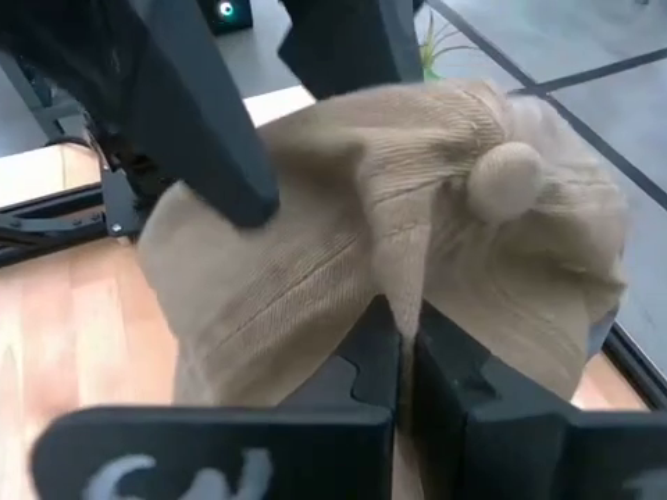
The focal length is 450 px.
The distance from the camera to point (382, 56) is 5.1 in.
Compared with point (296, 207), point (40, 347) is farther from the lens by 13.9 in.
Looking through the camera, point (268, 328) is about 4.8 in away.
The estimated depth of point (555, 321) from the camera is 4.7 in.
